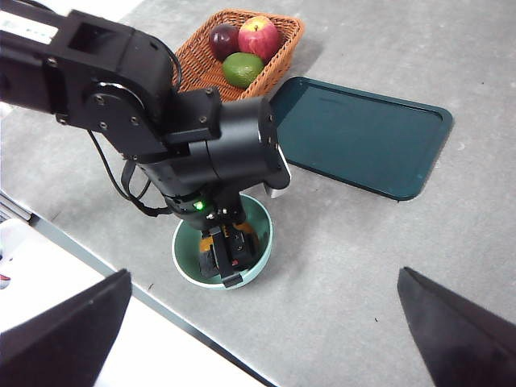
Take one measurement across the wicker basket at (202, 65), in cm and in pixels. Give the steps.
Physical size ≈ 19.7 cm
Edge pixels: (178, 47), (290, 63)
Size in pixels = √((290 - 178)² + (63 - 47)²) = 113 px
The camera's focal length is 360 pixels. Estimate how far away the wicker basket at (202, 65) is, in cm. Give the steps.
Depth = focal length × physical size / size in pixels = 360 × 19.7 / 113 = 62.8 cm
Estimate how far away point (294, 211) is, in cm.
47.9
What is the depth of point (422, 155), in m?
0.481
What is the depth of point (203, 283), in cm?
39.4
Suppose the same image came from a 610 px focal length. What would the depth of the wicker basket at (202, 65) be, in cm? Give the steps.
Depth = focal length × physical size / size in pixels = 610 × 19.7 / 113 = 106.3 cm
